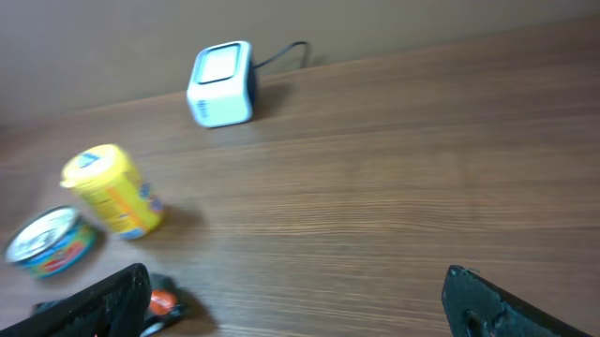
Would the yellow canister turn out narrow enough for fingers spreading to 24 mm? (Y/N)
N
Work out the camera-relative left/right, up/down and forward/back move that takes the can seen at <51, 242> to the spot where the yellow canister seen at <103, 178> is. (in millimetres) Count left and down and forward as positive.
-72, -66, -28
